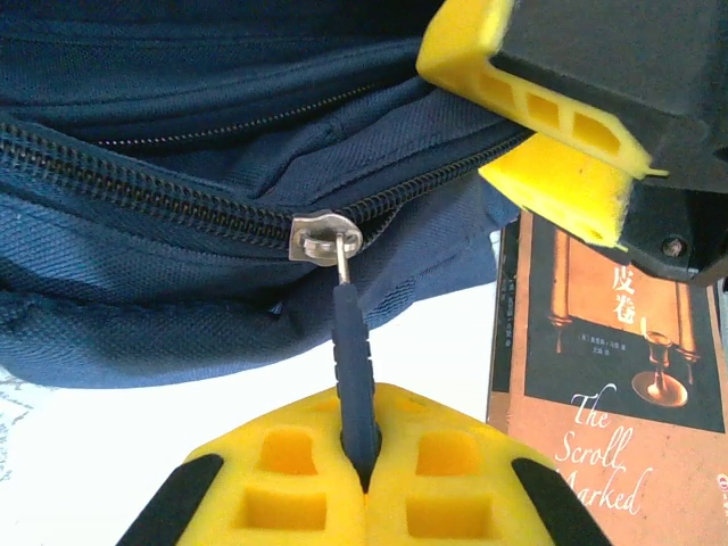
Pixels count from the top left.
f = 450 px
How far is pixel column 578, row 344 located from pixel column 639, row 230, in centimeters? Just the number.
11
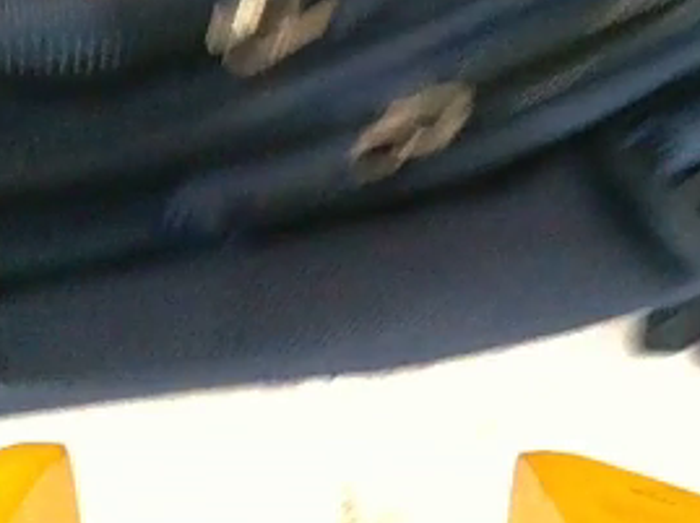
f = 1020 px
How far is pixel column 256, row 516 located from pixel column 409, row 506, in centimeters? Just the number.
3
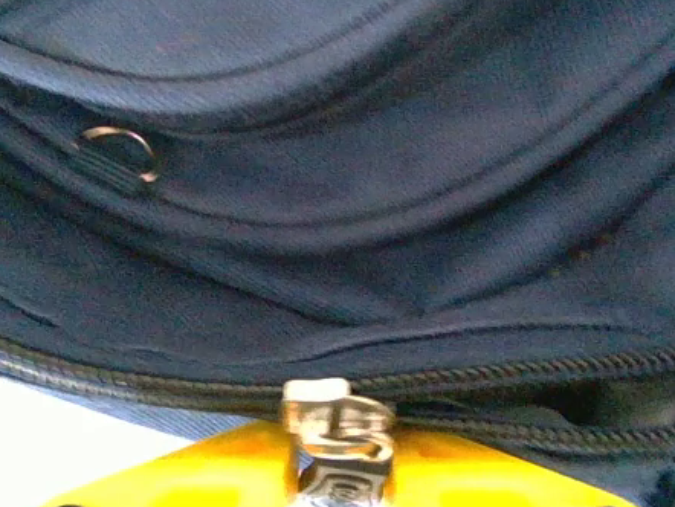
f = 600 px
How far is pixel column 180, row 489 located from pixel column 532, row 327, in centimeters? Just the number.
5
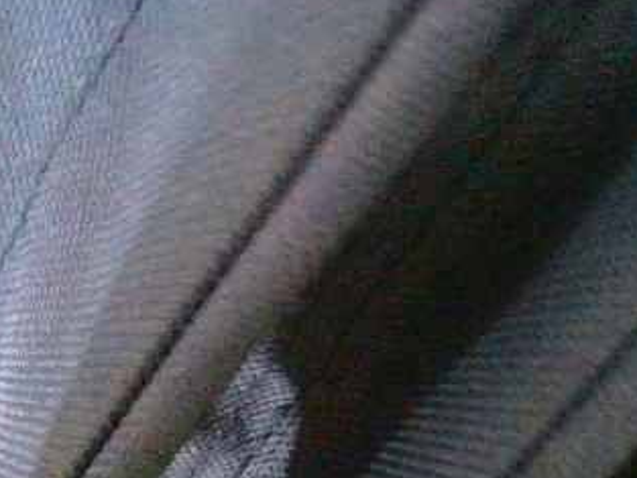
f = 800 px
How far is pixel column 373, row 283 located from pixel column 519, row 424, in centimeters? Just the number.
2
